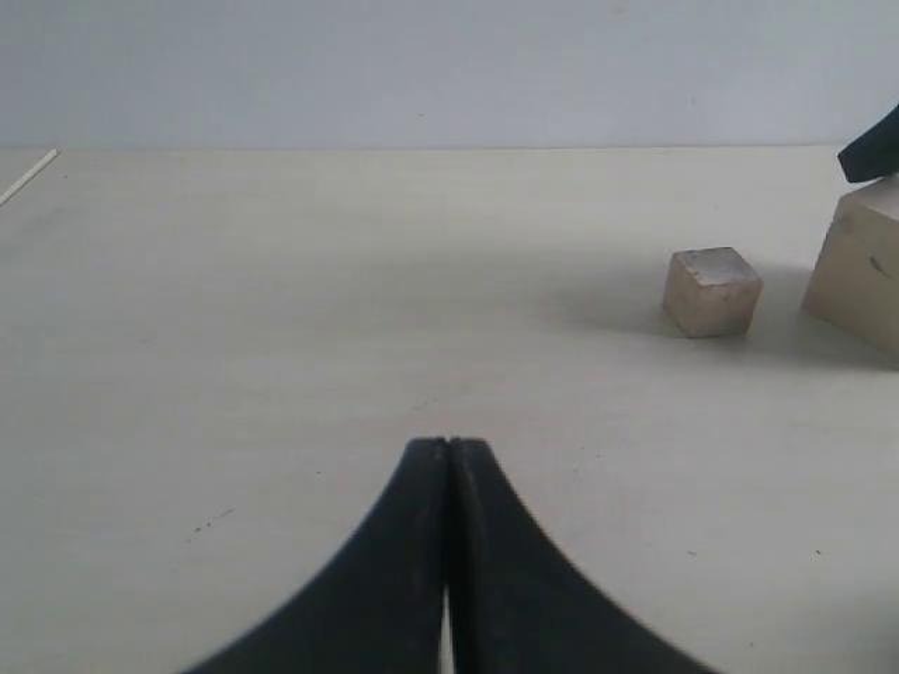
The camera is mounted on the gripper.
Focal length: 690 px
<question>Someone faces the lens and wants the large pale wood cube seen at [853, 287]. Starting from the tiny pale wood cube seen at [712, 288], which way should they reach, their right or left? Return JSON.</question>
<answer>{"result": "left"}</answer>
<question>Working rightmost-first in the camera view, which should be grasped before the other, the large pale wood cube seen at [853, 287] or the tiny pale wood cube seen at [712, 288]? Return JSON.</question>
<answer>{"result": "the large pale wood cube"}</answer>
